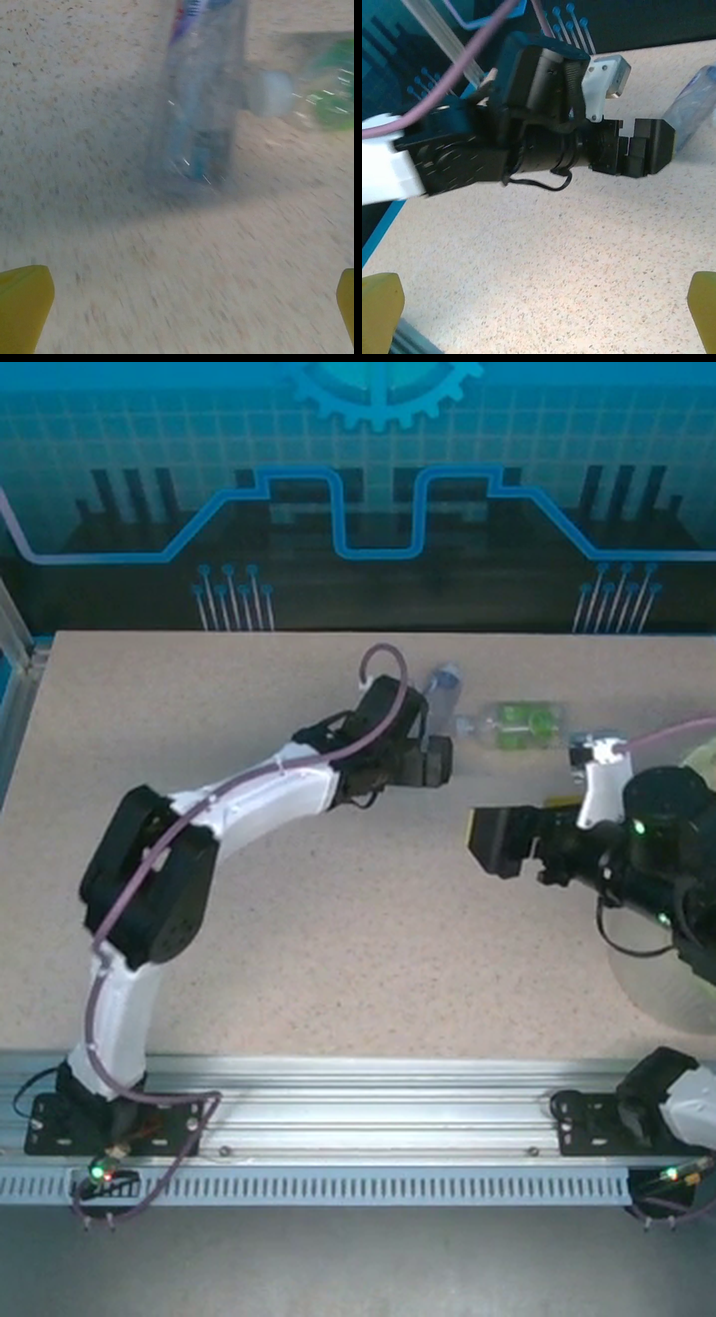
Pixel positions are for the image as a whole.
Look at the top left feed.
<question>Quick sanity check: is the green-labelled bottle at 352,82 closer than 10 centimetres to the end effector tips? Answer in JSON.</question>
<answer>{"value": false}</answer>
